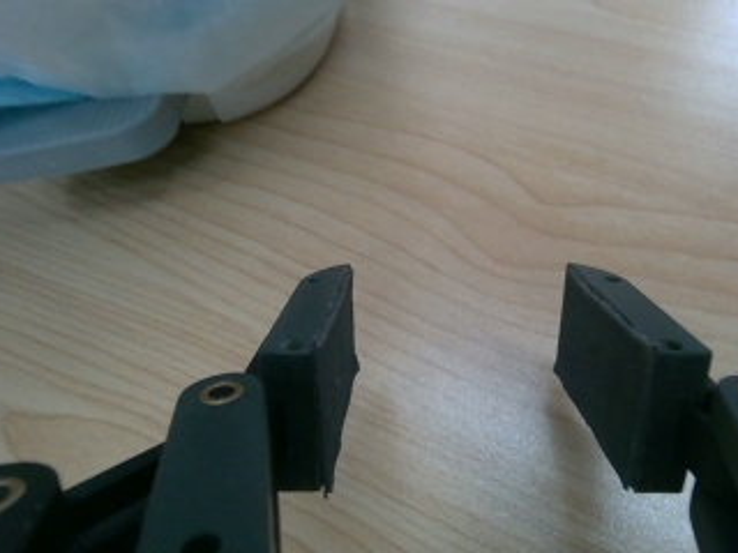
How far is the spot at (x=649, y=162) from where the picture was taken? Maybe 0.148 m.
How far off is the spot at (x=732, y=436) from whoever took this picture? Somewhere near 0.058 m.
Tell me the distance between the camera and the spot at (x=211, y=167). I'd estimate 0.186 m.
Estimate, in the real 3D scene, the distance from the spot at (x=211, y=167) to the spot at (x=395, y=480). Best guess: 0.128 m.
